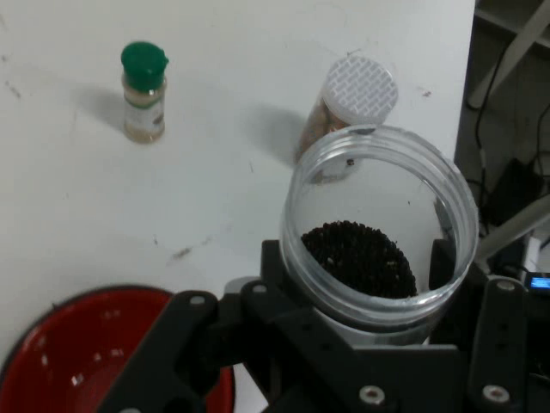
What's the spatial distance between the jar at 143,59 and the bowl at 64,366 in mm? Answer in JSON. Answer: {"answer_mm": 244}
distance from camera to the bowl at 64,366 in mm? Answer in JSON. Answer: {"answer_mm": 378}
the jar at 143,59, width
[mm] Answer in JSON. Answer: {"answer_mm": 34}
Estimate depth: the jar at 143,59. [mm] Answer in JSON. Answer: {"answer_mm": 427}
